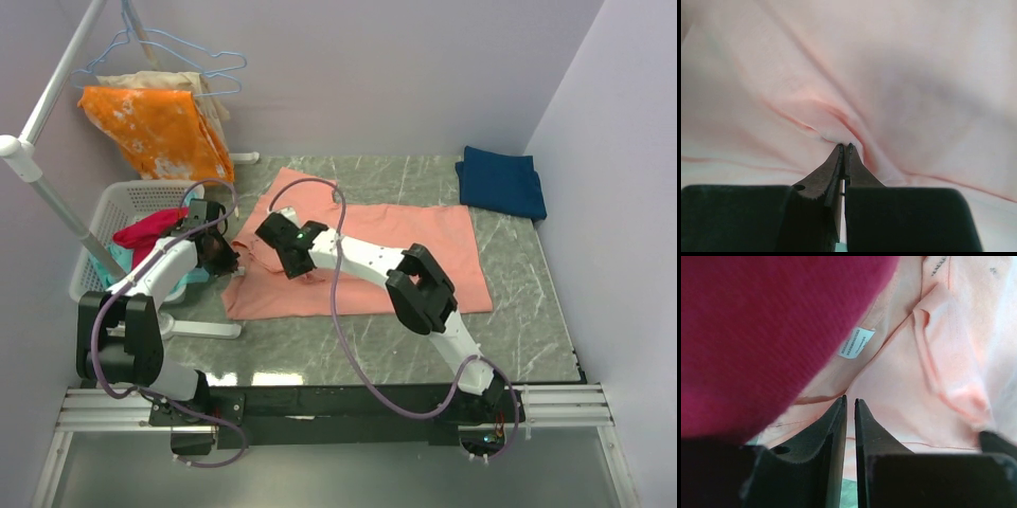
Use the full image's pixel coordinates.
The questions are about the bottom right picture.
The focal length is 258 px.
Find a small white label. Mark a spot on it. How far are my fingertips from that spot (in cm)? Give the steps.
Where the fingertips would meet: pixel (850, 404), depth ≈ 14.9 cm
Small white label: pixel (856, 342), depth ≈ 18.6 cm
Ahead = object depth - fingertip depth = 18.6 - 14.9 = 3.7 cm
Right of the fingertips ≈ 0.3 cm
Down from the fingertips ≈ -4.0 cm
Straight-line distance = √(ahead² + right² + down²) = √(3.7² + 0.3² + (-4.0)²) = 5.5 cm
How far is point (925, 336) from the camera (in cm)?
20.0
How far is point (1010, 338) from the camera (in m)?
0.233
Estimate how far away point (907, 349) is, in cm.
21.0
